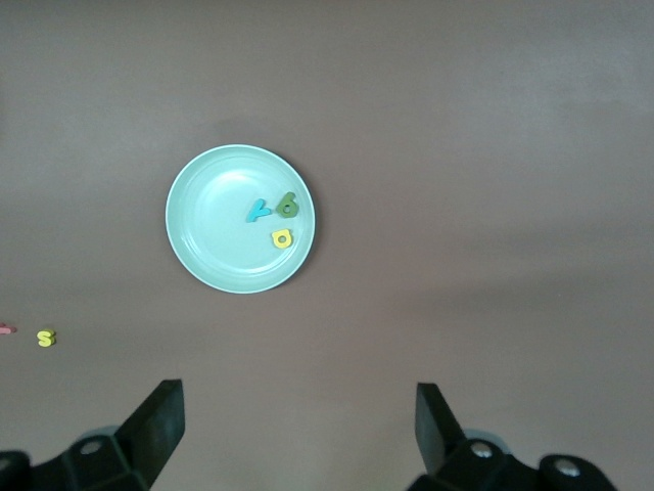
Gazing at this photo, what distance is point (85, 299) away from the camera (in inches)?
22.66

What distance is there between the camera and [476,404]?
1.940 feet

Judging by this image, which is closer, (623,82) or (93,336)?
(623,82)

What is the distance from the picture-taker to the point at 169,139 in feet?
1.726

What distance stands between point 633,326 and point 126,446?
0.668 m

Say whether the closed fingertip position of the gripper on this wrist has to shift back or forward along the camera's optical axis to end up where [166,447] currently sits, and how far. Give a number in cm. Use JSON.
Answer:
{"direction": "back", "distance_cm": 3.0}

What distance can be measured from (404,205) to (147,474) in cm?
46.1

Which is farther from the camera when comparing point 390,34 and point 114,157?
point 114,157

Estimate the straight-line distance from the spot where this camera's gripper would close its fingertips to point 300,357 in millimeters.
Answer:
434

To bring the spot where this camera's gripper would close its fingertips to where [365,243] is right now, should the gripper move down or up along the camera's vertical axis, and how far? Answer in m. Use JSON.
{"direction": "up", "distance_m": 0.064}

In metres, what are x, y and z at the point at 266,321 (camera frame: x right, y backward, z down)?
(-0.092, -0.574, 0.108)

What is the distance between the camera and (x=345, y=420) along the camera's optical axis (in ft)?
1.981

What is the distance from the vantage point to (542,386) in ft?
1.910

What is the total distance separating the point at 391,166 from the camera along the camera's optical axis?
1.724 ft

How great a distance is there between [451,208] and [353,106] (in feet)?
0.615

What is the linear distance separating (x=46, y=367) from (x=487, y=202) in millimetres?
695

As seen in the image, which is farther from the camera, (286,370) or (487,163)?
(286,370)

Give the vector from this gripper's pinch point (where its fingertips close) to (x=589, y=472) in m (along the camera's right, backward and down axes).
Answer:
(0.073, 0.071, -0.006)

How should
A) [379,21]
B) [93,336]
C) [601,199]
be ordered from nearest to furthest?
1. [379,21]
2. [601,199]
3. [93,336]

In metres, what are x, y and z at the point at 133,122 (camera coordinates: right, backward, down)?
(-0.261, -0.523, -0.166)

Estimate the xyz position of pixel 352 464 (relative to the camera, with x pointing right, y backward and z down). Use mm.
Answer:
(36, -620, 343)

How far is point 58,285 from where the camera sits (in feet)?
1.877

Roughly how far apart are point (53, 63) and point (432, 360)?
656mm

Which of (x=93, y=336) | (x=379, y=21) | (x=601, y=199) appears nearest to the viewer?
(x=379, y=21)

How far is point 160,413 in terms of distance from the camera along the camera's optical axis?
0.129 meters

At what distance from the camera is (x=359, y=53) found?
499mm

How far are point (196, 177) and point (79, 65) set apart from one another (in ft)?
0.685
